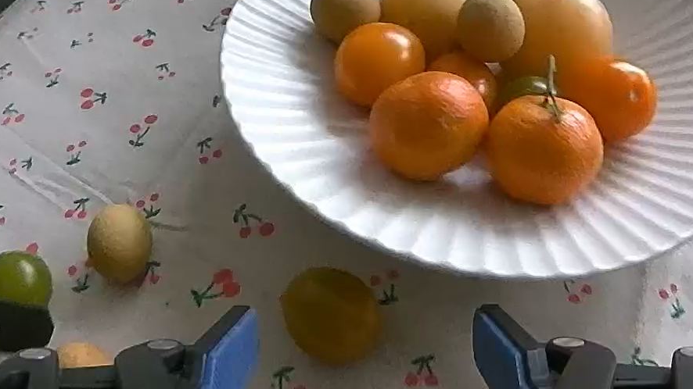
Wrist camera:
Tell me how wide the dull yellow fruit at pixel (333, 314) is.
[a] 6 centimeters [b] 14 centimeters [c] 29 centimeters [d] 3 centimeters
=> d
Distance, the green fruit at pixel (16, 277) to the dull yellow fruit at pixel (333, 314)?
[a] 23 centimeters [b] 12 centimeters
=> b
Work out how far the plate at pixel (684, 191) is from the camera's viewpoint.
[a] 17 centimeters [b] 33 centimeters [c] 64 centimeters
=> a
